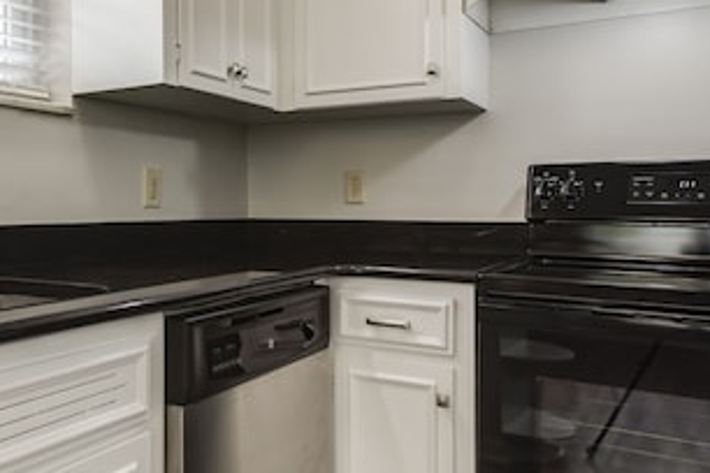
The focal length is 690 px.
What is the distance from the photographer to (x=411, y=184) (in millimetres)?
2448

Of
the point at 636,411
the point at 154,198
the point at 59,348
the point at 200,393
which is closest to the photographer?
the point at 59,348

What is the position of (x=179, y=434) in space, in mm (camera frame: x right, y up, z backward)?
(-336, -376, -1294)

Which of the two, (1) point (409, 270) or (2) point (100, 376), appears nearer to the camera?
(2) point (100, 376)

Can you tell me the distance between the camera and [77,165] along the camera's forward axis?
186cm

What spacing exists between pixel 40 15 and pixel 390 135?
122 cm

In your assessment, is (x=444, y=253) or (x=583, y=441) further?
(x=444, y=253)

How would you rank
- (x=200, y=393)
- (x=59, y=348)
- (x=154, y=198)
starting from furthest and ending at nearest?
(x=154, y=198) > (x=200, y=393) > (x=59, y=348)

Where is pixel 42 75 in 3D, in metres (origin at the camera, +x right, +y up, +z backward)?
(-0.88, 0.45, -1.82)

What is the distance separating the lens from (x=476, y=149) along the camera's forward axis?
93.4 inches

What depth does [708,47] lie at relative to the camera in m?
2.14

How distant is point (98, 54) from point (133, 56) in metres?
0.12

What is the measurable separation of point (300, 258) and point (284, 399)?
1.98 ft

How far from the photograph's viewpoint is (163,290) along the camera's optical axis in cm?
131

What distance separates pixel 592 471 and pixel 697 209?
2.42 feet

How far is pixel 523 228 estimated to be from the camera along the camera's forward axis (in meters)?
2.31

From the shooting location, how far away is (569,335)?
165 cm

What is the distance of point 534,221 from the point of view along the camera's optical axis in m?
2.12

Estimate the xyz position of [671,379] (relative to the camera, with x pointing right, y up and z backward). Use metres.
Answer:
(0.64, -0.29, -1.58)

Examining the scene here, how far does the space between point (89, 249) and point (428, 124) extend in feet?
3.95

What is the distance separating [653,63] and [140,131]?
154 cm

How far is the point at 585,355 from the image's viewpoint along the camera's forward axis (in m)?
1.64

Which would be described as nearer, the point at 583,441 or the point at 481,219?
the point at 583,441
